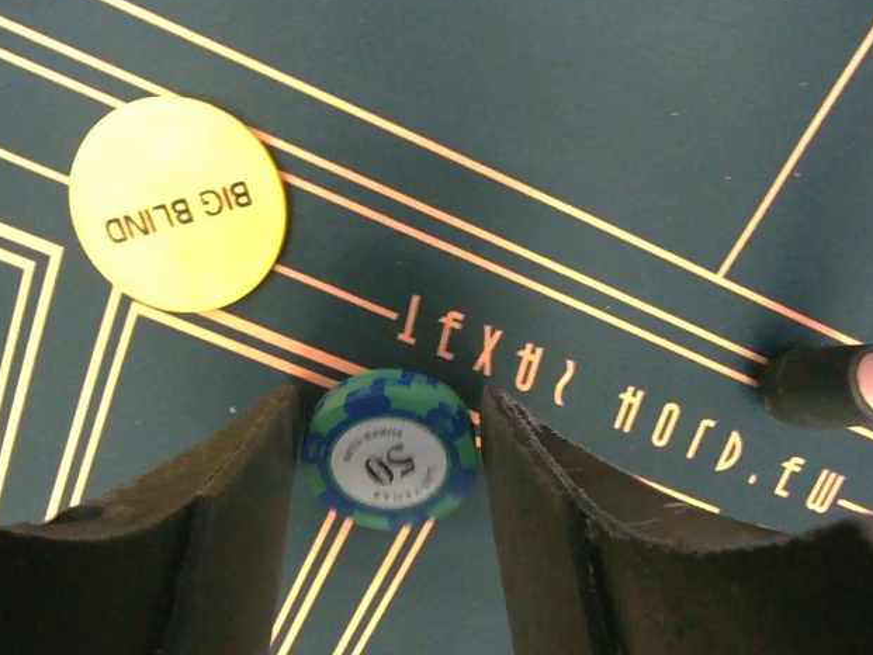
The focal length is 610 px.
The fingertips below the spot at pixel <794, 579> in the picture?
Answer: No.
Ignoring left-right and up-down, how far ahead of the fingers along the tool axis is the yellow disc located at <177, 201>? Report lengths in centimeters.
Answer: 3 centimeters.
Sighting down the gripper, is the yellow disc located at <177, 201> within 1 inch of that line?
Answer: No.
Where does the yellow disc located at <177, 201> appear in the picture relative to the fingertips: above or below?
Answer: Above.
